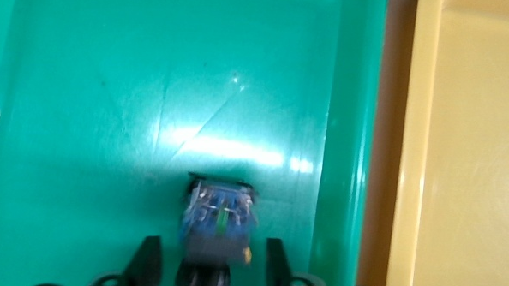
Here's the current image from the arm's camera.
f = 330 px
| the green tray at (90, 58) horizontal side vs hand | left |
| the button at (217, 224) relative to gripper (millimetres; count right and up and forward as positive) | +1, +18, -3 |
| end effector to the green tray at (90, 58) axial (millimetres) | 58 |
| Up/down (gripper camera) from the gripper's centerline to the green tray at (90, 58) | up |
